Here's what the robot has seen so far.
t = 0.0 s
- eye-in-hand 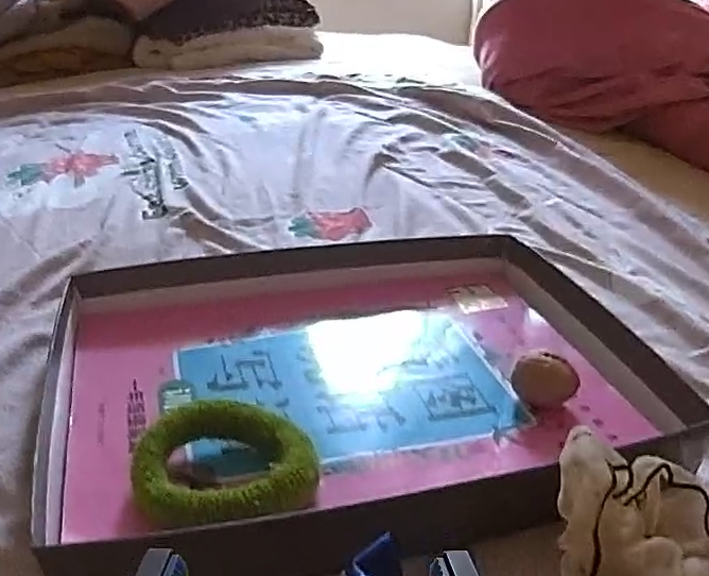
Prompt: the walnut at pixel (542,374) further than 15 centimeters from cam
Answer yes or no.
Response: Yes

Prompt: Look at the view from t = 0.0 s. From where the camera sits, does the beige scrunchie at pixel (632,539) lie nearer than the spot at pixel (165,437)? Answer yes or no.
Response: Yes

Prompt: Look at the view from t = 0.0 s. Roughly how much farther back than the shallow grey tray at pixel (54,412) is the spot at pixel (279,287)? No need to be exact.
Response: 15 centimeters

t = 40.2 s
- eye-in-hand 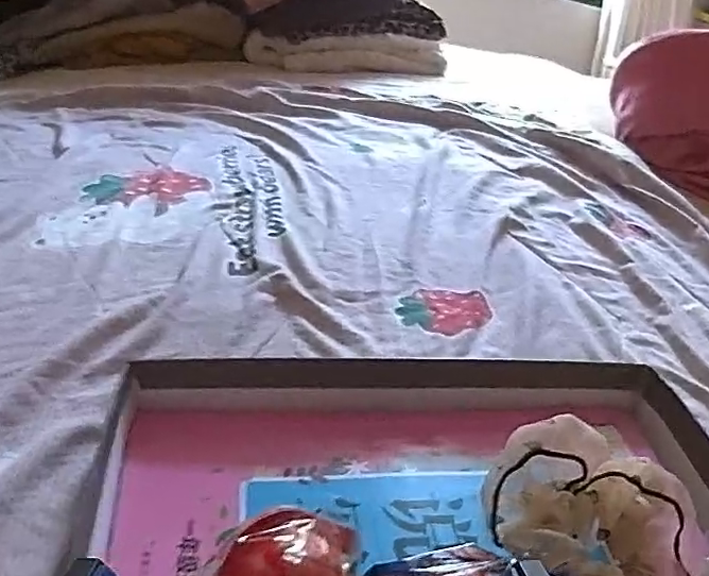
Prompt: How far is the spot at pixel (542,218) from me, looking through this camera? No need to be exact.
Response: 61 centimeters

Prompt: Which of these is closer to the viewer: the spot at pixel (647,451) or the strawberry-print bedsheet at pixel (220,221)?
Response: The spot at pixel (647,451)

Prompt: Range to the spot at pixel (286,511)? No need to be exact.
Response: 20 centimeters

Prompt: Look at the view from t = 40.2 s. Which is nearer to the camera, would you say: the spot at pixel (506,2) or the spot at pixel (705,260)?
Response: The spot at pixel (705,260)

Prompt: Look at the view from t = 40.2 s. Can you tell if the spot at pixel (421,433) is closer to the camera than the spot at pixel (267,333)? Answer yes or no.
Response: Yes

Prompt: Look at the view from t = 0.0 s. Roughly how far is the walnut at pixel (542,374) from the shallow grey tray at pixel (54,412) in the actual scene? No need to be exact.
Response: 24 centimeters

